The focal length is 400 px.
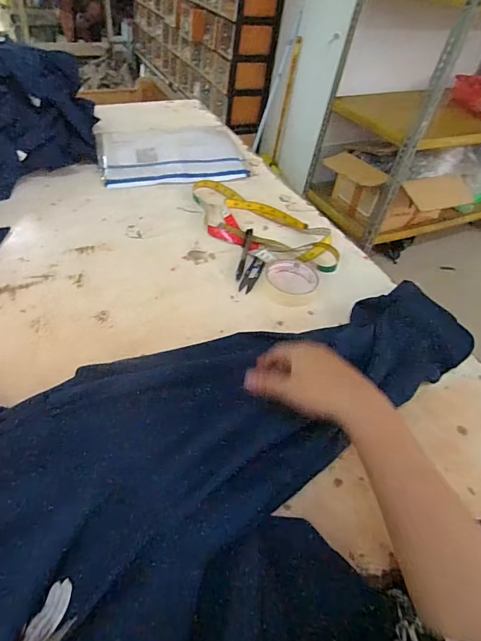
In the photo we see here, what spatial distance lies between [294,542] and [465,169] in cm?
187.0

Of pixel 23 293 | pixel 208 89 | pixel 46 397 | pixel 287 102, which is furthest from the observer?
pixel 208 89

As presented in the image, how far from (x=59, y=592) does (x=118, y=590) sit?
0.045m

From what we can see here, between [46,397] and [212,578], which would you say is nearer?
[212,578]

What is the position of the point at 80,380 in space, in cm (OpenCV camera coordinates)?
(-18.4, 6.7, 45.5)

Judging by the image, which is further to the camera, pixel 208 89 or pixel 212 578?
pixel 208 89

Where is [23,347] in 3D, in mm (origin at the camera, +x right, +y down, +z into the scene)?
(-272, 32, 489)

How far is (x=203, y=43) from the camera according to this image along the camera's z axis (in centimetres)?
210.8

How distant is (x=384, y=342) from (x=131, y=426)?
0.323 meters

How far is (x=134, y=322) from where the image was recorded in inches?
21.29

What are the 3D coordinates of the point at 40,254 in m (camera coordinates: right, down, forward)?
(-0.317, -0.106, 0.603)

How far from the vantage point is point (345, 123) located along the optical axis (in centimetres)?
173.0

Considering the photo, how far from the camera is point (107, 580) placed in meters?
0.338

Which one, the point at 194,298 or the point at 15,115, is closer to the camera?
the point at 194,298

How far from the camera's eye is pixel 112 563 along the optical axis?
1.128ft

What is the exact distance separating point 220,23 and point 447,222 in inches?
59.71

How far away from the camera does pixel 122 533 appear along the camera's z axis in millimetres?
356

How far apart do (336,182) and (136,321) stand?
1.559m

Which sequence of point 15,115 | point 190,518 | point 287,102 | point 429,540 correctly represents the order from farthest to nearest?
point 287,102
point 15,115
point 190,518
point 429,540

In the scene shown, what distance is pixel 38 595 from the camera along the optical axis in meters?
0.320

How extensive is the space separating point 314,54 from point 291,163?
50.4cm

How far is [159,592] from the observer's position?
1.135 feet

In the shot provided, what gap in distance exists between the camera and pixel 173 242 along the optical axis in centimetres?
66.3
